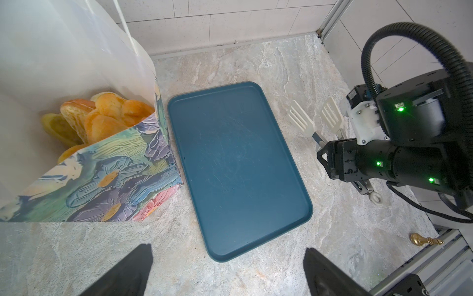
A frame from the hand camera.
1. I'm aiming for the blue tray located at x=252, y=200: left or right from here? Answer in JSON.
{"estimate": "right"}
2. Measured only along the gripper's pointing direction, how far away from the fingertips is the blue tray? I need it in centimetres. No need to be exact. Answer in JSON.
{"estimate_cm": 24}
